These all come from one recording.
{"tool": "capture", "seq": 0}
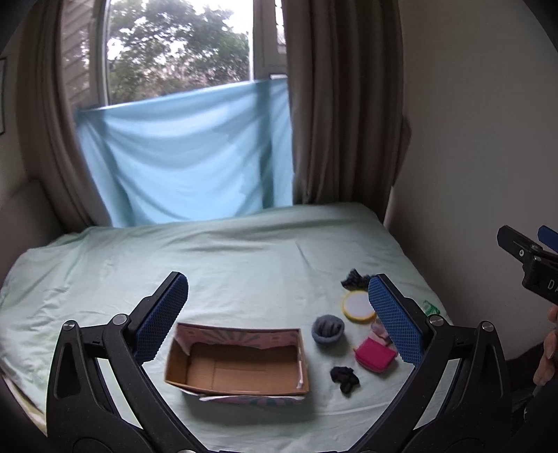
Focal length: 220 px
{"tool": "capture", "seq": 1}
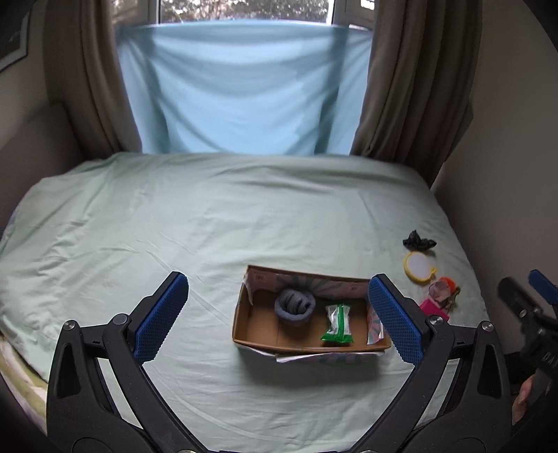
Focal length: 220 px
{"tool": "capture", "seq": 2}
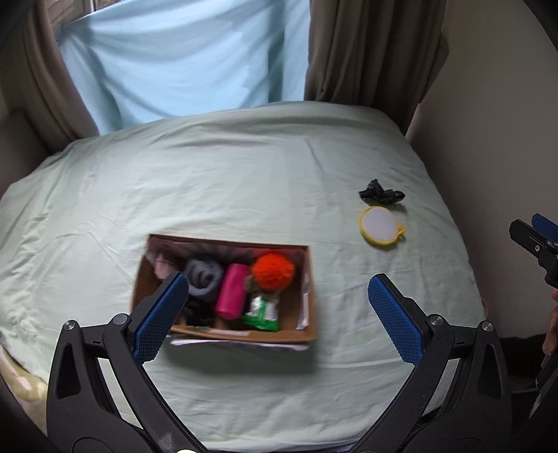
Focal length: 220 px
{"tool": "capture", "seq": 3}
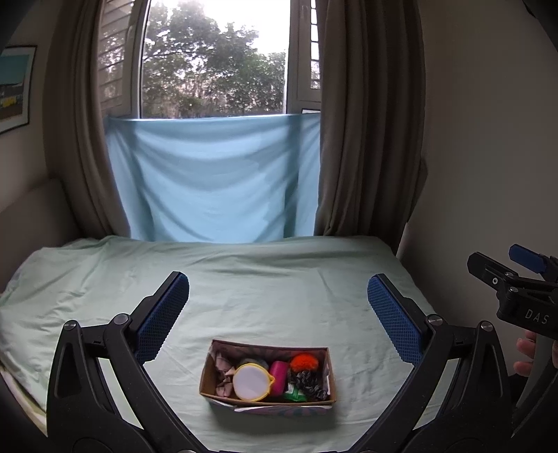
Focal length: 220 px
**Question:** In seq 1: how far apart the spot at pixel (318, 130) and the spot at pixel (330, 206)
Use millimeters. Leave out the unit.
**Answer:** 451

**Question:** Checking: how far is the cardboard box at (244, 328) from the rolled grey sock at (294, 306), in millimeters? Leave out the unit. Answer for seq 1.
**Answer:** 114

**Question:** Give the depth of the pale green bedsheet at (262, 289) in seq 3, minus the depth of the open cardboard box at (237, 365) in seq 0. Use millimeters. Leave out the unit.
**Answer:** 362

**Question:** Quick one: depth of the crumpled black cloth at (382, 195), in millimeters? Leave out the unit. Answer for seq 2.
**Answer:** 530

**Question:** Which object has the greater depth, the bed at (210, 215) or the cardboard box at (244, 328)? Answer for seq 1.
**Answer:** bed

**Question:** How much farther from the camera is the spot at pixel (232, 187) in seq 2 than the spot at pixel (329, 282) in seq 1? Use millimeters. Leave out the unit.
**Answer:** 142

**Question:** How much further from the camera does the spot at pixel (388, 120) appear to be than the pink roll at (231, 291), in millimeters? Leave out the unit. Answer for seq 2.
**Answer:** 401

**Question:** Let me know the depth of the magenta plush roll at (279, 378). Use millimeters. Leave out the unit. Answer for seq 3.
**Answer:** 425

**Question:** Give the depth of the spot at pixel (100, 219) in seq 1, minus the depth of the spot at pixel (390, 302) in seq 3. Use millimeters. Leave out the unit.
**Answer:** 508

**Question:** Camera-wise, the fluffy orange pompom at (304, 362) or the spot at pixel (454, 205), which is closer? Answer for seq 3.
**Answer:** fluffy orange pompom at (304, 362)

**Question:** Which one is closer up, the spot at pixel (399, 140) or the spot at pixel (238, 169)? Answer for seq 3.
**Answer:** spot at pixel (399, 140)

